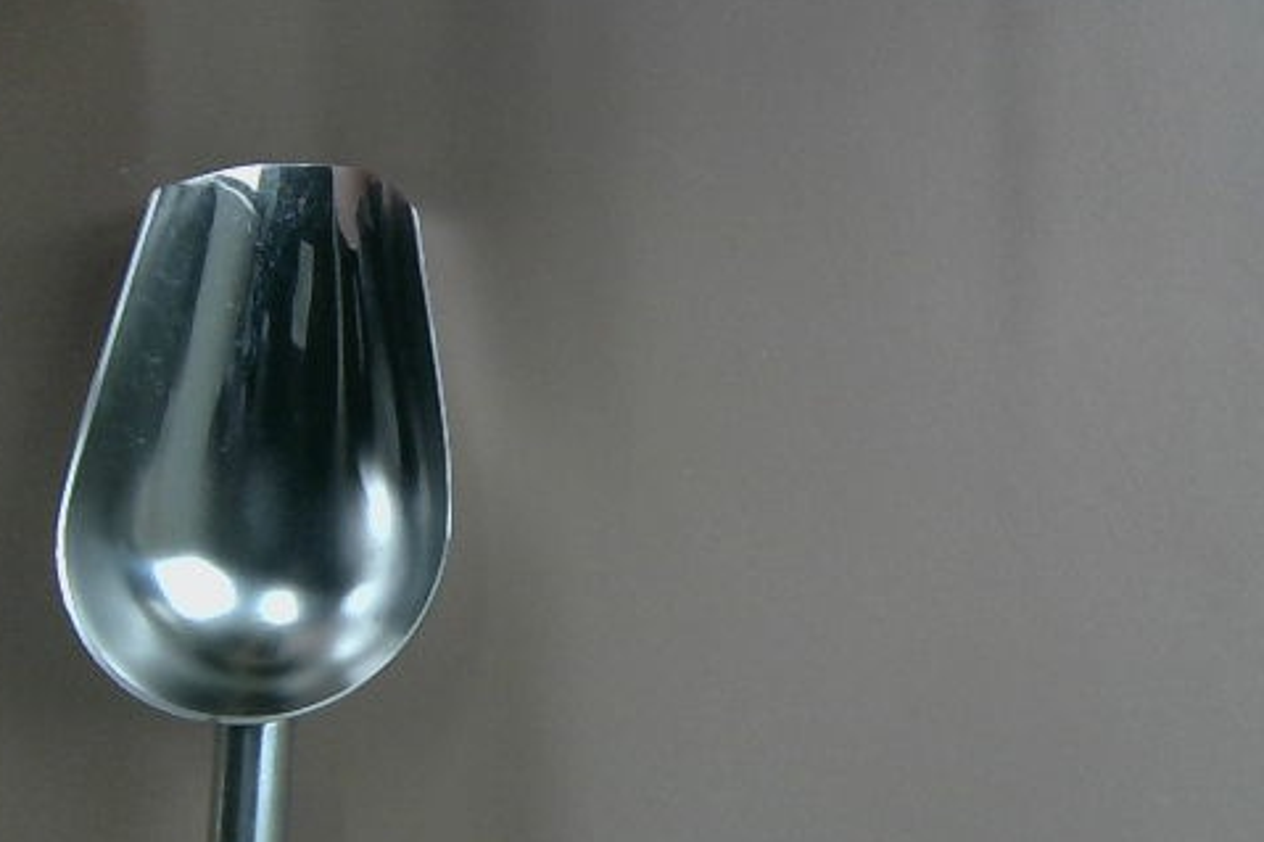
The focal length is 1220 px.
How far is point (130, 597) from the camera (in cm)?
31.2
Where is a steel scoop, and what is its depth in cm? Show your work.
Position in the image: (254, 463)
Opposite edges: (55, 549), (409, 637)
Size in the image = sqrt((409 - 55)^2 + (637 - 549)^2) = 365 px
Real size ≈ 9.1 cm
Depth = focal length * real size / size in the image = 1220 * 9.1 / 365 = 30.4 cm
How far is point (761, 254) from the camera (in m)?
0.357
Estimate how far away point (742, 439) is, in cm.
36.1
